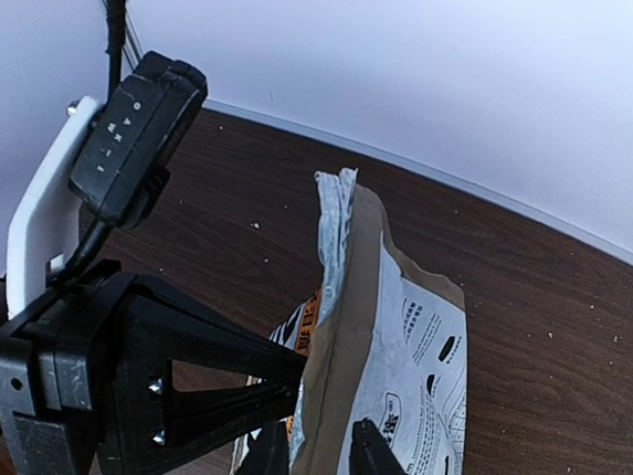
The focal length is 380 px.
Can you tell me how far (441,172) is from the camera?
0.537 meters

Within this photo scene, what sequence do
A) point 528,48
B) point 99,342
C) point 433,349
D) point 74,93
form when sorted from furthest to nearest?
point 74,93 > point 528,48 > point 433,349 > point 99,342

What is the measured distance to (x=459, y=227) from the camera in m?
0.488

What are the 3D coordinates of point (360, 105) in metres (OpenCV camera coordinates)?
(0.064, -0.192, 0.520)

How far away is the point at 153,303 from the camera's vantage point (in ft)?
0.363

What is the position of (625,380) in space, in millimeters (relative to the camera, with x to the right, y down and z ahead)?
(414, 192, 356)

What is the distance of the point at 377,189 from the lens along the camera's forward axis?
0.525 m

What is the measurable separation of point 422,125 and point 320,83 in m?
0.160

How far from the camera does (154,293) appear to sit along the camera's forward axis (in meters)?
0.125

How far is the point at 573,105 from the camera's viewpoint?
354mm

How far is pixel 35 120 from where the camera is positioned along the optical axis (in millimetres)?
495

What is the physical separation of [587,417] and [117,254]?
666mm

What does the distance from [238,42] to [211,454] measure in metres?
0.566

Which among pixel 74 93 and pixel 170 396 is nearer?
pixel 170 396

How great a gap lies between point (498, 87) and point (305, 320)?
37.9 cm

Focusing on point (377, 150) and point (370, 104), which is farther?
point (377, 150)

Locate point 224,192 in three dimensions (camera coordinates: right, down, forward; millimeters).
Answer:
(-133, -65, 531)

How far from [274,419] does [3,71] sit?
633 mm

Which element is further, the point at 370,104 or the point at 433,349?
the point at 370,104

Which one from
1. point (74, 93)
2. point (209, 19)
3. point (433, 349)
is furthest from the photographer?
point (74, 93)

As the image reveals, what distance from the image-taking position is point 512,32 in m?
0.330

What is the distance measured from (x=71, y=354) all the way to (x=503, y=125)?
1.636 feet

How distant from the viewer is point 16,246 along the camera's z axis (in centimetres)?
8.4
